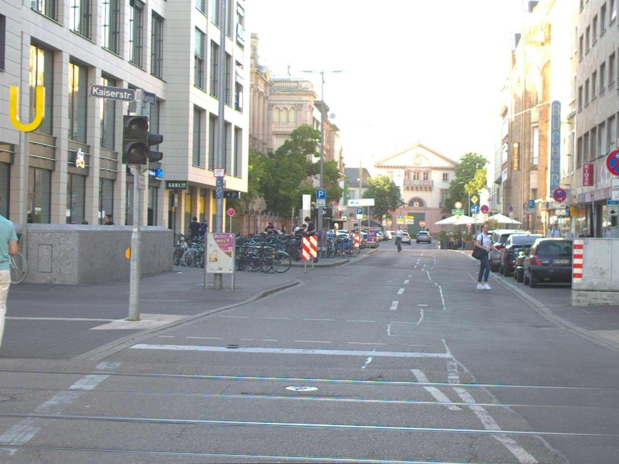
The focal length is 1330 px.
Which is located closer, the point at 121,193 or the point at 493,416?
the point at 493,416

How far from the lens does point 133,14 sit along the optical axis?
203 ft

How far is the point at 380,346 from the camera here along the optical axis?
1837cm

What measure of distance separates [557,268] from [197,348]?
72.1 ft

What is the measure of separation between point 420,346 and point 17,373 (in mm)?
6397

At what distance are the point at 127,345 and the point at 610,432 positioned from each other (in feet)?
25.7

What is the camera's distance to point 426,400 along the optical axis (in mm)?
12796

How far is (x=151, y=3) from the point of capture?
2580 inches

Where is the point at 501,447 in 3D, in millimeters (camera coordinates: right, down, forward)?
(1449, 1614, 10017)

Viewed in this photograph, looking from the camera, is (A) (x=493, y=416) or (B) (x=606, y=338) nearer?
(A) (x=493, y=416)

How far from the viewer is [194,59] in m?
71.6

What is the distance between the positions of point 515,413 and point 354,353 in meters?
5.09

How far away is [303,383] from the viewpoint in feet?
45.0

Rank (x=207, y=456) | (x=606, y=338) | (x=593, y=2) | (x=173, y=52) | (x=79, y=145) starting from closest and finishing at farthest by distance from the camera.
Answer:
(x=207, y=456) < (x=606, y=338) < (x=79, y=145) < (x=173, y=52) < (x=593, y=2)

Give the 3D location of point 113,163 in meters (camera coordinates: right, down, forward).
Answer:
(-8.55, -2.97, 57.67)

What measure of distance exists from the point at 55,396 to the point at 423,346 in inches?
291

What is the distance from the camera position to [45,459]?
29.3ft

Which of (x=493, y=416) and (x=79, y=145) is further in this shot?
(x=79, y=145)

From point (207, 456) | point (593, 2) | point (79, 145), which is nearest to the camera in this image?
point (207, 456)

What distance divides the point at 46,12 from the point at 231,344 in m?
32.5

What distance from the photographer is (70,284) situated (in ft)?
97.3

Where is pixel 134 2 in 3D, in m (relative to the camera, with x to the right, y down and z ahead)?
(-8.19, -10.67, 61.80)

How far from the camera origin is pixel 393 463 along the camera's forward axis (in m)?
9.20
